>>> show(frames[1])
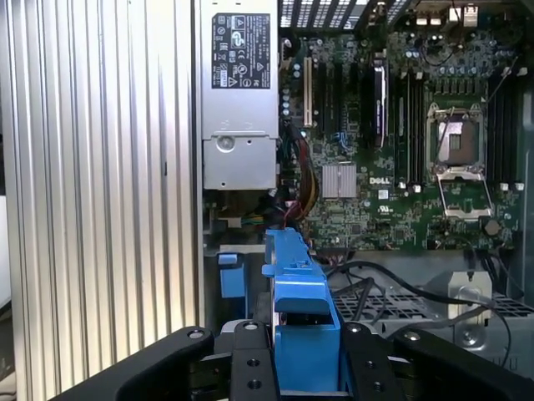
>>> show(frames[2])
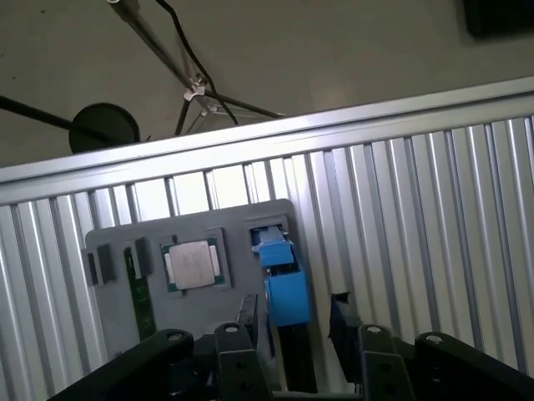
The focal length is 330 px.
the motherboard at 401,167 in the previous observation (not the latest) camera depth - 43 cm
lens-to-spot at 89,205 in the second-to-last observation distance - 47 cm
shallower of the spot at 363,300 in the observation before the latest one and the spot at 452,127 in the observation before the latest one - The spot at 363,300 in the observation before the latest one
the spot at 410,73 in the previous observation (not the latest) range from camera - 42 cm
